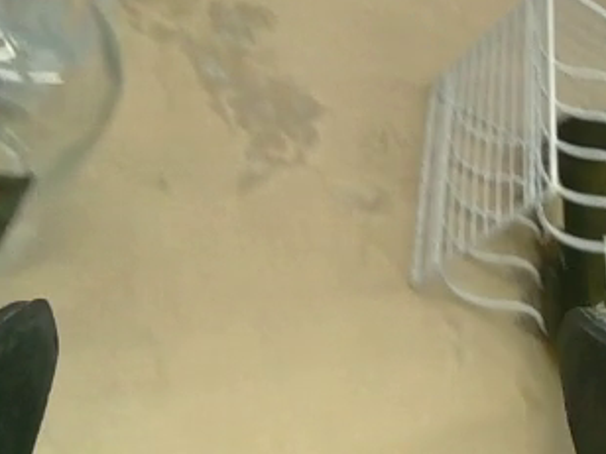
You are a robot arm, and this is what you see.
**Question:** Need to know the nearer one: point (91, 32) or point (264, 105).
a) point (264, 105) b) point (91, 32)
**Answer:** b

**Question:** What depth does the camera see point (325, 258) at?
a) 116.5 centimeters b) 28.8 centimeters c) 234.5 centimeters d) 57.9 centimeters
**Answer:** d

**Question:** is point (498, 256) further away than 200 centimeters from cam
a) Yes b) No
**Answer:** b

